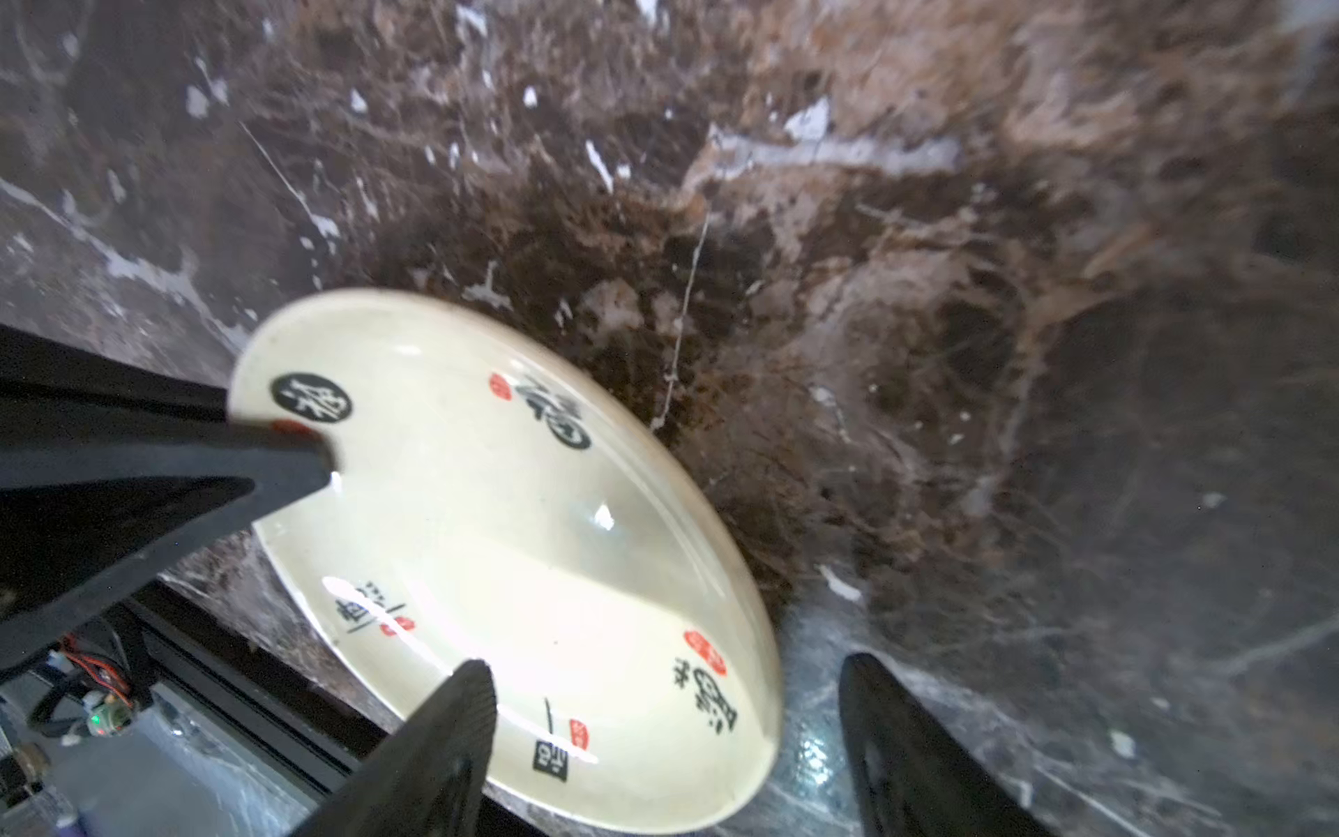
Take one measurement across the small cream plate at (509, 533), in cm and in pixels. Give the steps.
True size ≈ 14.1 cm
Opposite edges: (259, 328), (757, 790)
Size in the image = √((757 - 259)² + (790 - 328)²) = 679 px
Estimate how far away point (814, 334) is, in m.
0.09
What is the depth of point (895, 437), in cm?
9.0
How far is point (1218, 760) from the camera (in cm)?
8.5
